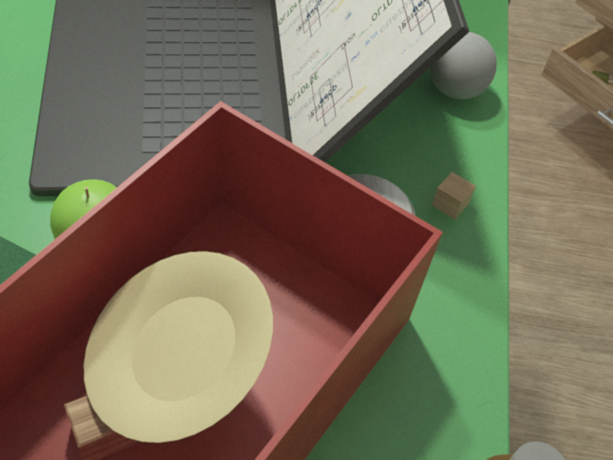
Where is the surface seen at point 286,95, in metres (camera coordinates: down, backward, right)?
(-0.131, -0.759, -0.020)

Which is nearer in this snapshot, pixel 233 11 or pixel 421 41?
pixel 421 41

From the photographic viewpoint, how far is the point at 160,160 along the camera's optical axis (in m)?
0.564

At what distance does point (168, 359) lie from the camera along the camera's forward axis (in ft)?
1.765

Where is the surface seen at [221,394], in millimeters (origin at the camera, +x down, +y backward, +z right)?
(106, -502, -55)

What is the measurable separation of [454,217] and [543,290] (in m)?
1.058

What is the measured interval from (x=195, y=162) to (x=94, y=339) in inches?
6.17

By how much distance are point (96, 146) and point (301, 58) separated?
8.38 inches

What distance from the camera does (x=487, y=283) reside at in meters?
0.669

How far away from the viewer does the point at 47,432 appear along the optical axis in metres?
0.554

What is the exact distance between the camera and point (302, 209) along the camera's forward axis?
2.045 feet

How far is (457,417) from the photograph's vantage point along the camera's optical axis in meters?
0.591

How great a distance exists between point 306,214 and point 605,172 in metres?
1.491

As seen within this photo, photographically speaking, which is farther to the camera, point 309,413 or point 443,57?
point 443,57

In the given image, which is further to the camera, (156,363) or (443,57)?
(443,57)

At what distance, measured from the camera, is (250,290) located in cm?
53.6

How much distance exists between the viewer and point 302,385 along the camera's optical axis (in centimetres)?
59.3

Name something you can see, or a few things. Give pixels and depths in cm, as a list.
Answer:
- laptop (229, 56): 79.6 cm
- block (453, 195): 69.1 cm
